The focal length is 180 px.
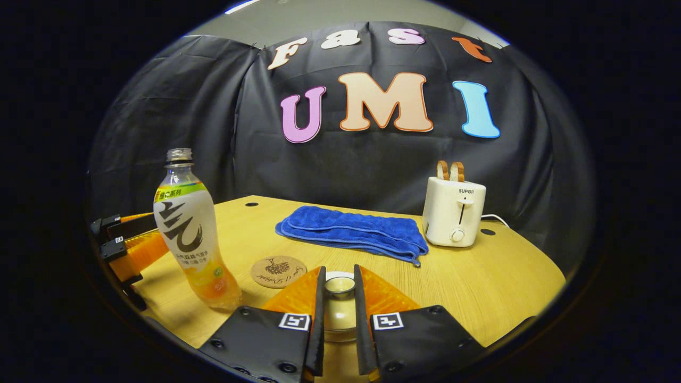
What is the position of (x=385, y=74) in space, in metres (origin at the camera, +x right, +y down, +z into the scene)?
(0.200, -0.620, 0.554)

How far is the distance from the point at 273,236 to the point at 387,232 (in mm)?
266

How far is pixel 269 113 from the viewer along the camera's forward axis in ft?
2.558

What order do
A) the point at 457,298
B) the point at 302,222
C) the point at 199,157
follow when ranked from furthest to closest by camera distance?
1. the point at 199,157
2. the point at 302,222
3. the point at 457,298

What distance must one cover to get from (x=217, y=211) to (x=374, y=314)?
66.1 centimetres

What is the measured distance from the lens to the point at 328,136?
0.694 metres

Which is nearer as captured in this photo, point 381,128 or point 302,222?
point 302,222

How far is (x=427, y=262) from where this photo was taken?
27.7 cm

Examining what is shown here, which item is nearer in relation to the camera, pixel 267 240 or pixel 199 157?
pixel 267 240

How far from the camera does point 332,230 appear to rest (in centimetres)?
36.7

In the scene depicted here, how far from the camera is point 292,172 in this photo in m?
0.778

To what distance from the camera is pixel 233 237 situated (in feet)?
1.119

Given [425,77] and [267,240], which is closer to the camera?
[267,240]

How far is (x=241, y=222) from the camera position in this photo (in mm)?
444

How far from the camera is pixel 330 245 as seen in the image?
1.136 feet

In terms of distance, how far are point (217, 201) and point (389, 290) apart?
1.072 metres

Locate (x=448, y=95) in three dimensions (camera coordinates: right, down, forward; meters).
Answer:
(0.445, -0.475, 0.479)

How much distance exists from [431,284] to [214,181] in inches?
43.68

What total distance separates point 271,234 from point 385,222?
0.291 meters

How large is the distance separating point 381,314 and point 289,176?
790 mm

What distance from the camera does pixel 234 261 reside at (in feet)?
0.813

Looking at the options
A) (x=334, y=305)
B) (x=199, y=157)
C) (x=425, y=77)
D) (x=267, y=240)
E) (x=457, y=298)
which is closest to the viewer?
(x=334, y=305)

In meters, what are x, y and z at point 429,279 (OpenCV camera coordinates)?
(0.148, 0.157, 0.225)
